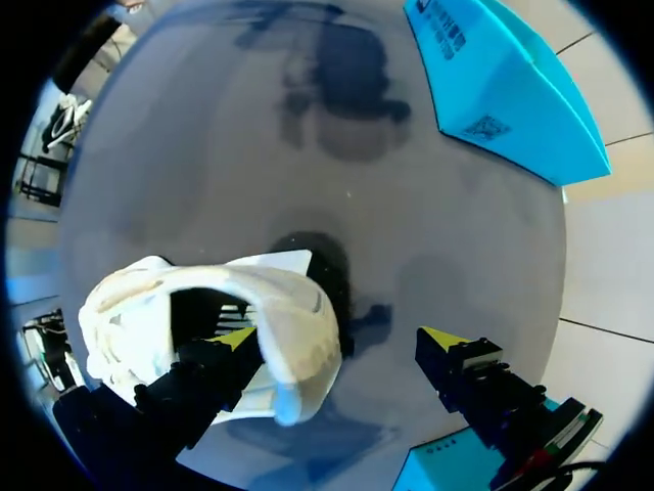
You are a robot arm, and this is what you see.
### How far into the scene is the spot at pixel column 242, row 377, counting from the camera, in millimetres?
About 76 millimetres from the camera.

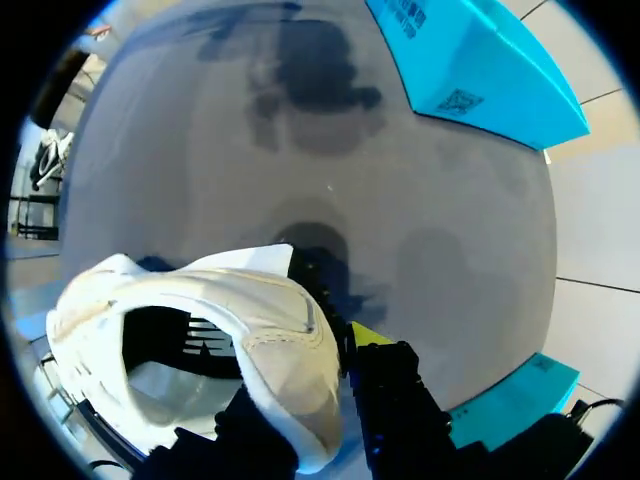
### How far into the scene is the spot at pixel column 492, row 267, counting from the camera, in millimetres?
About 205 millimetres from the camera.

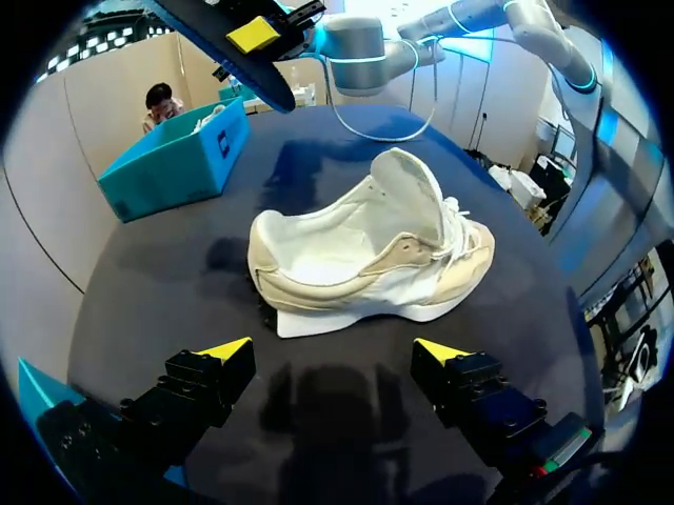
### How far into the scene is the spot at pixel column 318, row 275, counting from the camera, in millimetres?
About 179 millimetres from the camera.

